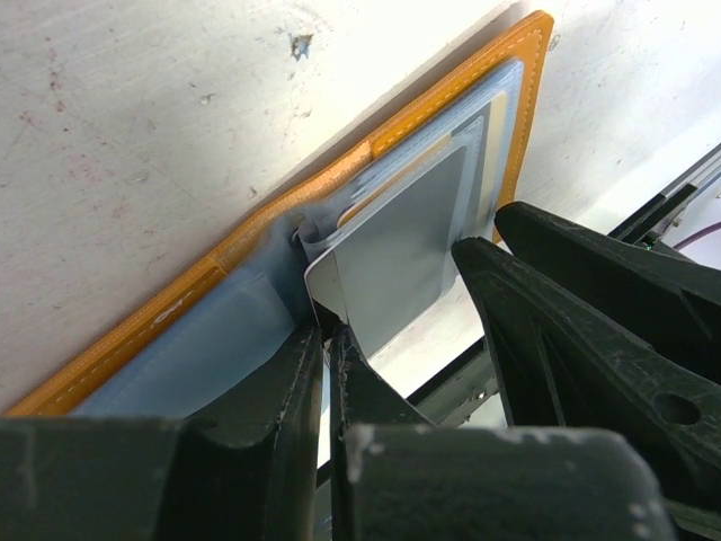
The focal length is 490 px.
Find the depth of pixel x=622, y=187. (Unit: cm) Format: JSON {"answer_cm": 30.9}
Find the depth of pixel x=270, y=218. (Unit: cm) Format: JSON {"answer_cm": 11.2}
Find the depth of pixel x=621, y=62. (Unit: cm) Format: JSON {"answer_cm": 19.0}
